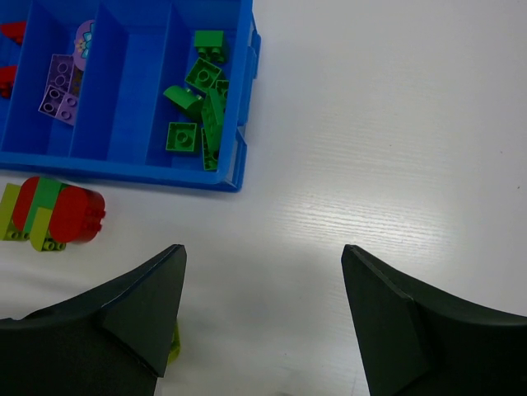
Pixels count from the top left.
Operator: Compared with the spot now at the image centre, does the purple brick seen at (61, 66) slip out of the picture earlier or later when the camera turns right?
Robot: earlier
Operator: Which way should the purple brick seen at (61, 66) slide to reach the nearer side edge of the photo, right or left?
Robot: left
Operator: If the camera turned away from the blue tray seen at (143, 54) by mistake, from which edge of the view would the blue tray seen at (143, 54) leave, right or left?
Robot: left
